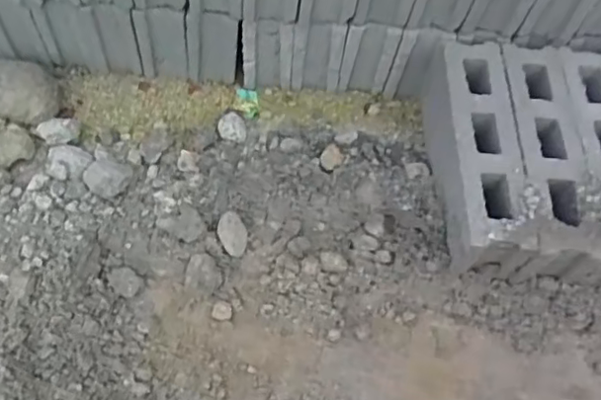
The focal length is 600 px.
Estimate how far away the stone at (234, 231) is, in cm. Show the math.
Opposite edges: (222, 214), (242, 255)
Actual span ≈ 7.9 cm
Apparent span = √((242 - 222)² + (255 - 214)²) = 46 px
Depth = focal length · actual span / apparent span = 600 · 7.9 / 46 = 103.0 cm
